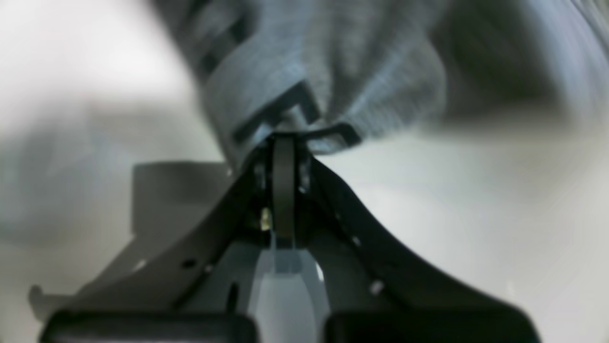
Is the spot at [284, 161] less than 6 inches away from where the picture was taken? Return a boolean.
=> true
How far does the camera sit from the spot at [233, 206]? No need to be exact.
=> 3 inches
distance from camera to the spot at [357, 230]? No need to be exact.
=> 3 inches
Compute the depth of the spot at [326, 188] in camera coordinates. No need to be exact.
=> 3 inches
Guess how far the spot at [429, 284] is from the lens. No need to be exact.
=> 2 inches
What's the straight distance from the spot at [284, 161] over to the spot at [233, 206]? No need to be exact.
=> 1 inch
